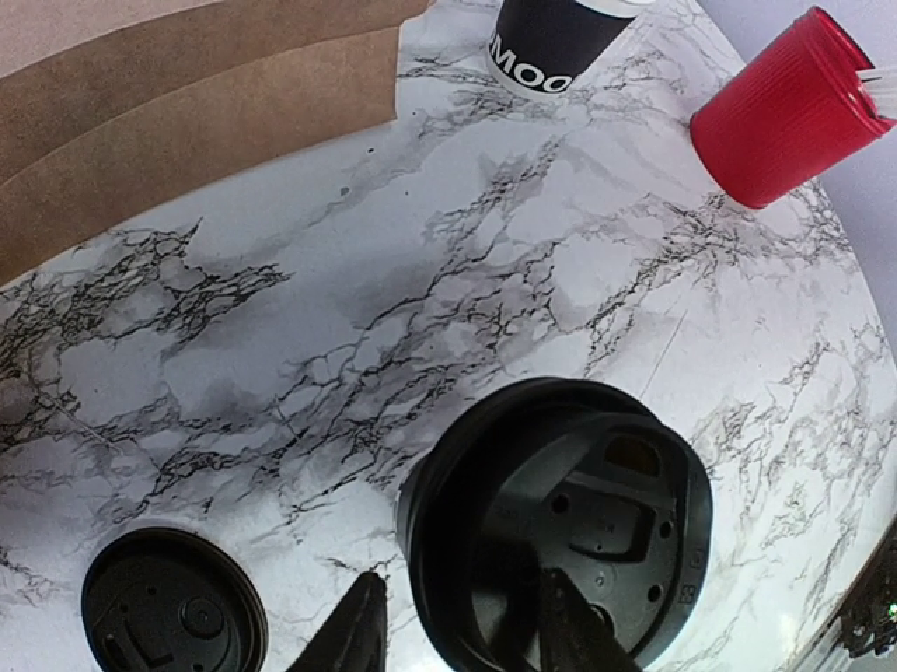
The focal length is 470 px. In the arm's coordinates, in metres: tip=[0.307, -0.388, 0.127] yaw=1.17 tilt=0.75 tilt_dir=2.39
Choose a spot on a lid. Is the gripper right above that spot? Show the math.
Lid: pixel (562, 539)
Where the gripper would land: (461, 591)
Error right in the image ≈ 0.022 m
Error up in the image ≈ 0.010 m
Image right, in the arm's axes = (cos(yaw), sin(yaw)) = (cos(1.17), sin(1.17)) = (0.390, 0.921)
Image up, in the arm's axes = (-sin(yaw), cos(yaw)) = (-0.921, 0.390)
Move = error right * image right + error up * image up = 0.022 * (0.390, 0.921) + 0.010 * (-0.921, 0.390) = (-0.001, 0.024) m
New position = tip + move = (0.307, -0.388) + (-0.001, 0.024) = (0.306, -0.364) m
Length of the move = sqrt((-0.001)^2 + 0.024^2) = 0.024 m
Lined up (within 0.02 m)? 0.024 >= 0.02, so no
